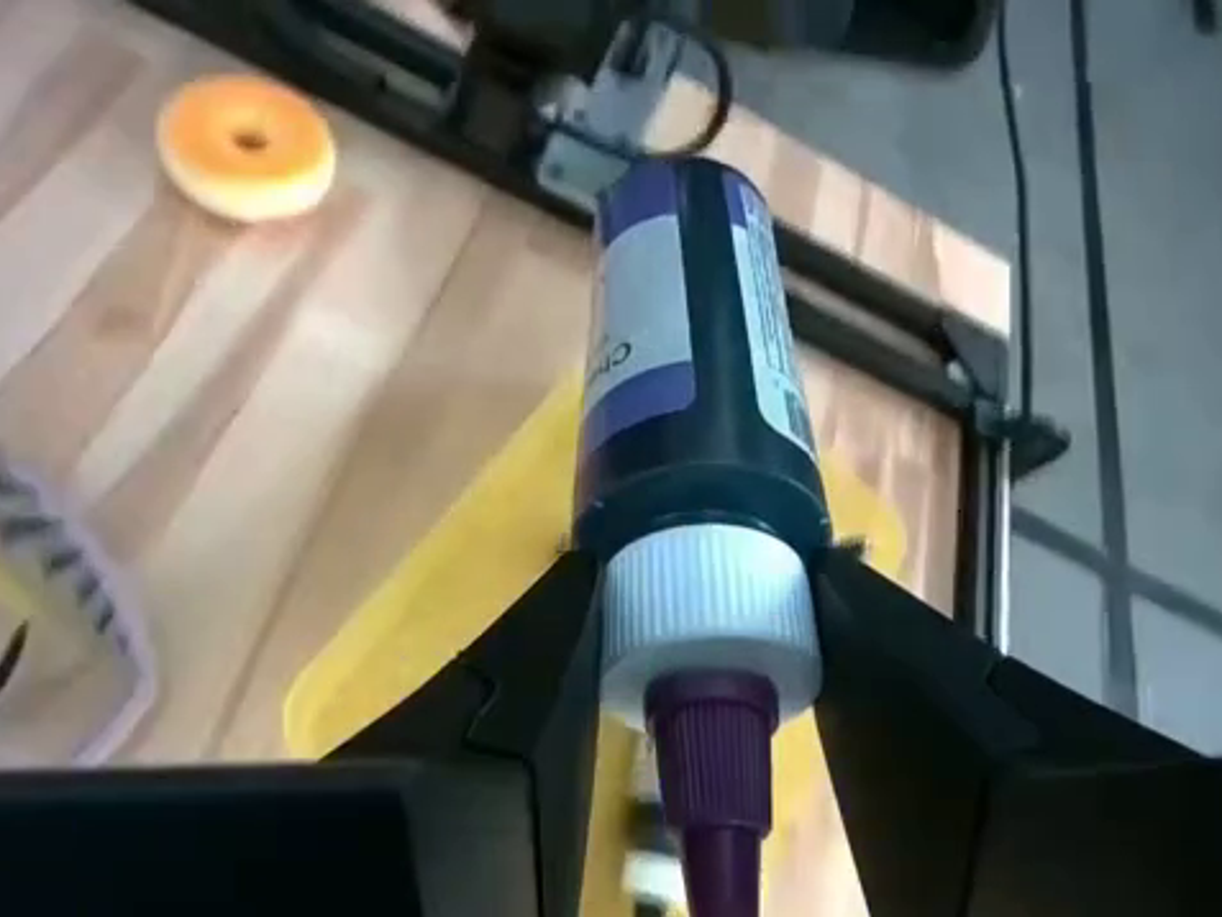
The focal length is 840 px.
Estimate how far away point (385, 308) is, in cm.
44.8
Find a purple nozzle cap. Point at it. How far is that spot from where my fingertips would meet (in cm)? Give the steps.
Where the fingertips would meet: at (721, 597), depth: about 10.9 cm
Purple nozzle cap: at (710, 708), depth: about 8.9 cm
Ahead = object depth - fingertip depth = 8.9 - 10.9 = -2.0 cm
Right of the fingertips: about -0.3 cm
Down from the fingertips: about 0.9 cm
Distance = sqrt(ahead^2 + right^2 + down^2) = sqrt((-2.0)^2 + (-0.3)^2 + 0.9^2) = 2.2 cm
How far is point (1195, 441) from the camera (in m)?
2.21
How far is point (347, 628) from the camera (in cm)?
36.9
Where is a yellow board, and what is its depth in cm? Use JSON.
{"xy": [482, 554], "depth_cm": 40.8}
